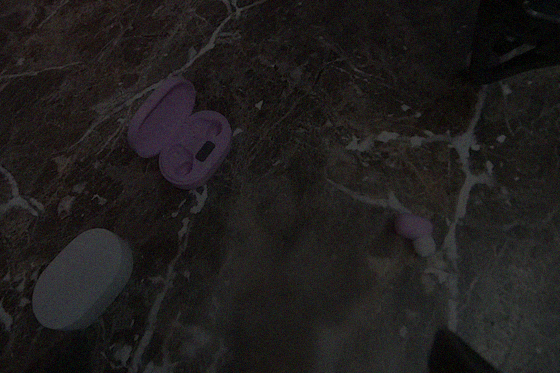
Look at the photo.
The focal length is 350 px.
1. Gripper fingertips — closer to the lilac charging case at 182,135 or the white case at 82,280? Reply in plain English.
The white case — that one's closer.
